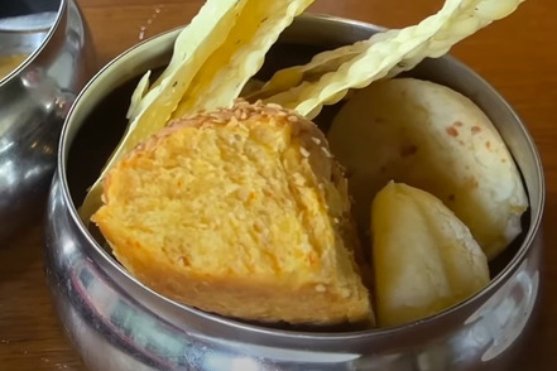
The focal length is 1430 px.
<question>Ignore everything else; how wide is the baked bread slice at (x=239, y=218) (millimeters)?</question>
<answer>~78 millimeters</answer>
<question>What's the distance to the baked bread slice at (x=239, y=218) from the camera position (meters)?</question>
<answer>~0.412 meters</answer>
